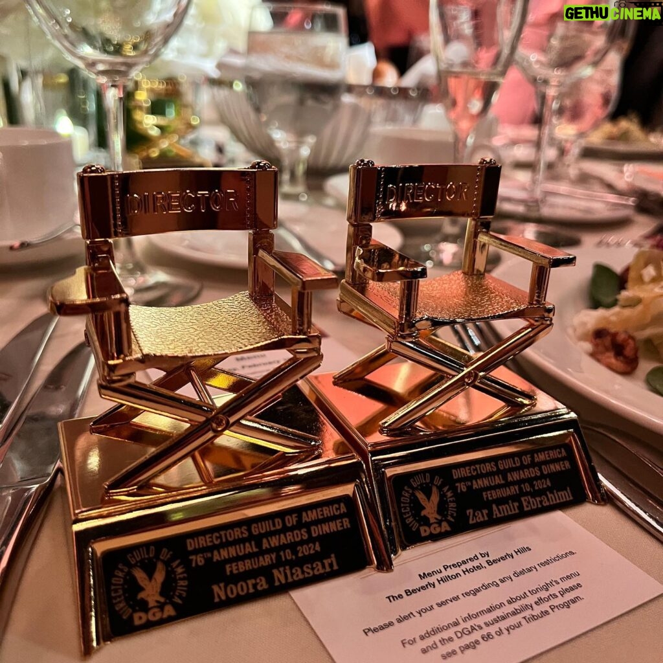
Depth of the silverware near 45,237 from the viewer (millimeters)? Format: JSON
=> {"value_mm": 502}
